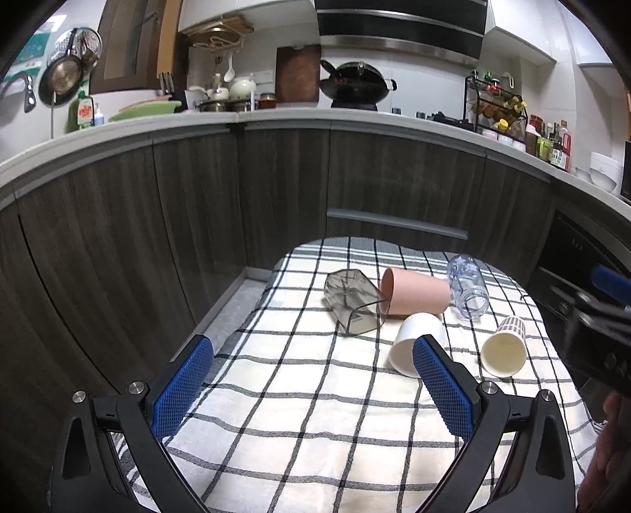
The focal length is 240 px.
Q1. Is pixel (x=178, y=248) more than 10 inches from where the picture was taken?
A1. Yes.

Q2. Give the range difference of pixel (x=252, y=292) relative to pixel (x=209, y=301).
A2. 10.2 inches.

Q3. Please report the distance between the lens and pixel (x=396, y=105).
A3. 42.2 inches.

